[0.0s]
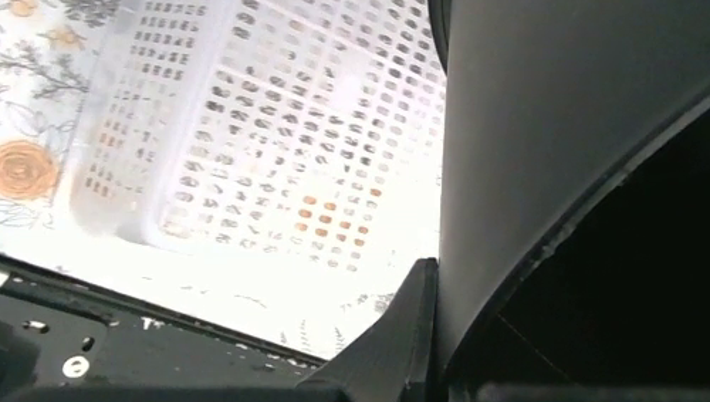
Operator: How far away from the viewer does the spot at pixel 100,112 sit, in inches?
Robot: 17.8 inches.
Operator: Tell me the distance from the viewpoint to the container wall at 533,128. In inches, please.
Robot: 3.2 inches.
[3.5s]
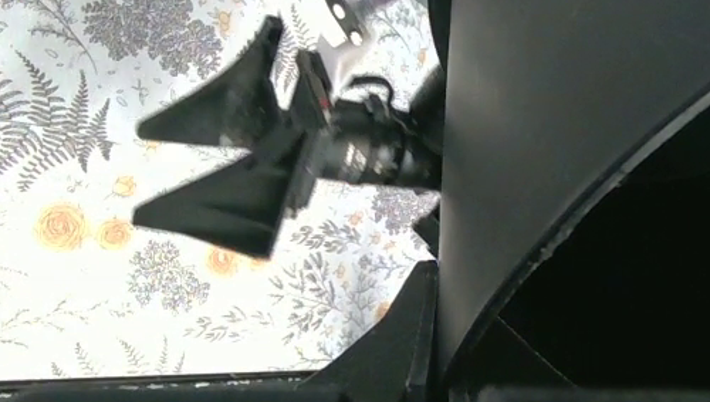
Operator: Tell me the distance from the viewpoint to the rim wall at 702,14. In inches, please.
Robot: 2.4 inches.
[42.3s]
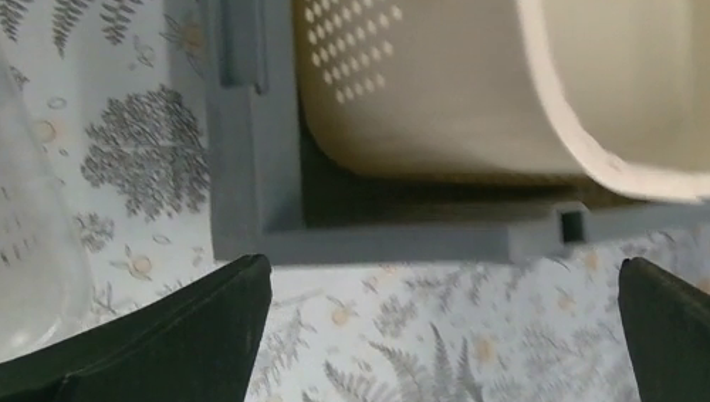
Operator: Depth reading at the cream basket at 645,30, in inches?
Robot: 18.0 inches.
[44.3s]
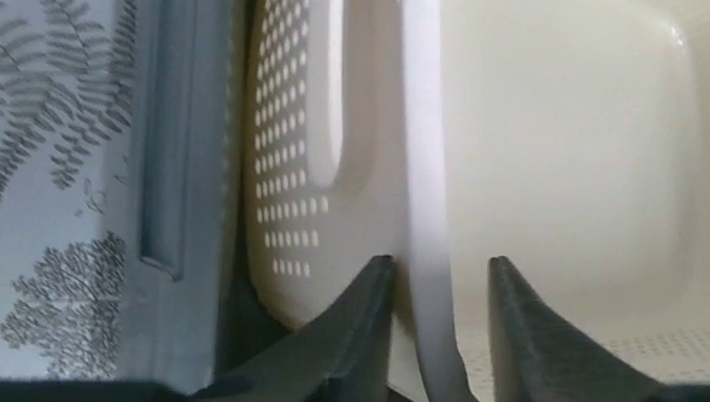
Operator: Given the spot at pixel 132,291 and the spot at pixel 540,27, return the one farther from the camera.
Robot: The spot at pixel 540,27.
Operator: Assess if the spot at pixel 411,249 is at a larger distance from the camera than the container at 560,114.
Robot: Nope.
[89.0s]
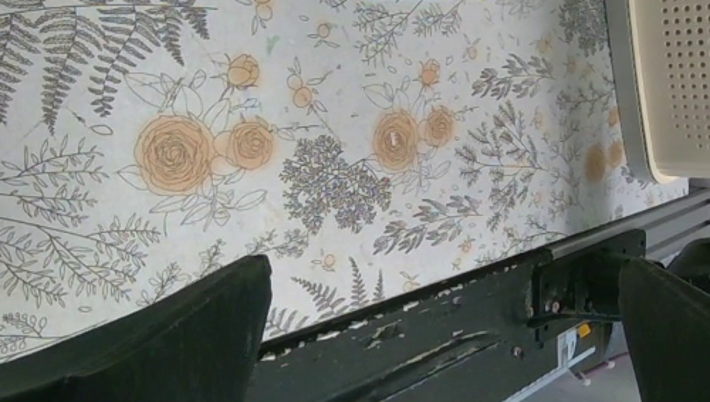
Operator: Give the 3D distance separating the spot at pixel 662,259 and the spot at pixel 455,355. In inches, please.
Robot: 14.4 inches.
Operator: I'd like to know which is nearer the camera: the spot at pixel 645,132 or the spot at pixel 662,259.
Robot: The spot at pixel 645,132.
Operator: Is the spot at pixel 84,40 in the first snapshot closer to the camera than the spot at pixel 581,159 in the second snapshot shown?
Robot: Nope.
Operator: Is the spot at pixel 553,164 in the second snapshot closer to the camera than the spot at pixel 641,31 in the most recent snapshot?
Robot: Yep.
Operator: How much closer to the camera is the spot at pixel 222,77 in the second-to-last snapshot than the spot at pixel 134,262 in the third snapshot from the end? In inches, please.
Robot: 2.5 inches.
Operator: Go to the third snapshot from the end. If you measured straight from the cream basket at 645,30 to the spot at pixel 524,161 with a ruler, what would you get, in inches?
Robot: 13.5 inches.
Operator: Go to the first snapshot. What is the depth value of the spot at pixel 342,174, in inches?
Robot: 21.6 inches.
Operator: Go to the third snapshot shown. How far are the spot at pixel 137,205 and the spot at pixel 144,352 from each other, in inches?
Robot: 8.7 inches.
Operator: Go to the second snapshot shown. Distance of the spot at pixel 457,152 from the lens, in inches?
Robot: 4.3 inches.
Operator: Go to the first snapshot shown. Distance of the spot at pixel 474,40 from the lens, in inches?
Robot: 4.4 inches.
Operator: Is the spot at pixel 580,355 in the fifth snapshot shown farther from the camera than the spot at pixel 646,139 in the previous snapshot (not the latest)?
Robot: Yep.
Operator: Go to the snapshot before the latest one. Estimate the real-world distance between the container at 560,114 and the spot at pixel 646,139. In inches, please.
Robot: 3.3 inches.
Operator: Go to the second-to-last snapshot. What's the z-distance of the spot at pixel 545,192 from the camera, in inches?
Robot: 14.1 inches.
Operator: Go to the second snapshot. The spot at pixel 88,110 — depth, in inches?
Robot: 19.9 inches.
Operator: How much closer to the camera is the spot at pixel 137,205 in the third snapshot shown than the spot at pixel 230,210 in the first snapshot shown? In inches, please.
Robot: 8.0 inches.
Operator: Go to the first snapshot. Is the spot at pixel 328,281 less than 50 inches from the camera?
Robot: Yep.
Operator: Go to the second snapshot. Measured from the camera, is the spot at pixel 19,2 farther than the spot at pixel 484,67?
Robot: Yep.
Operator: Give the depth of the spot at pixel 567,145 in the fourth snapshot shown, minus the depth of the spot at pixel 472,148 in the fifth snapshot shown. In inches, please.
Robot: -3.6 inches.
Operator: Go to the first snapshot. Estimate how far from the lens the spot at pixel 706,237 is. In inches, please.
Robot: 8.1 inches.
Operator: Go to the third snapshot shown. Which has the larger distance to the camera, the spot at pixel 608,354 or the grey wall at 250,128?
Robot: The spot at pixel 608,354.
